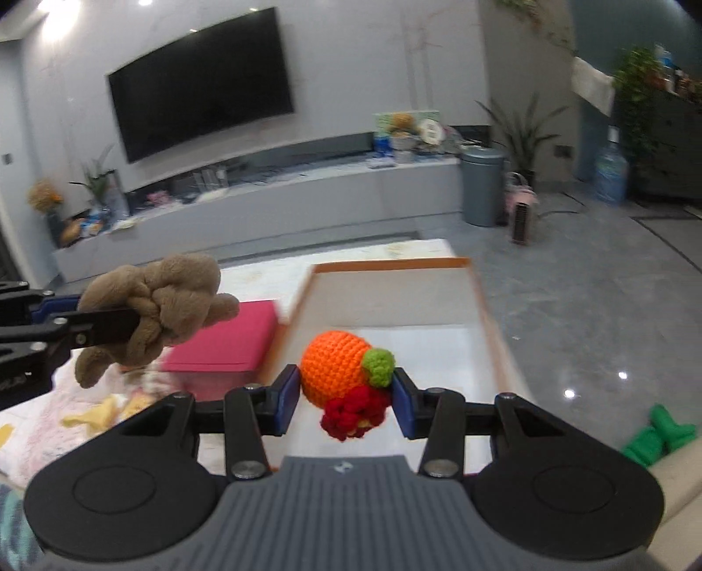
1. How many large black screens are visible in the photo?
There is one large black screen.
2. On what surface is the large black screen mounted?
On the pale wall
3. How far away does the point at 258,210 sit from the point where this was shot?
Its depth is about 5.9ft.
4. What's the range from the camera to the grey floor seen at 592,298?
Somewhere near 3.3ft.
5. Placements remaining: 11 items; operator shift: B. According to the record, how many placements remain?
11 items
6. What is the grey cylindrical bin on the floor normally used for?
It is normally used for holding rubbish.
7. How far from the camera would you say the pink box seen at 228,338 is?
Estimated at 1.1ft.
8. Tell me the distance from the camera to the point at 321,144.
Around 6.0ft.
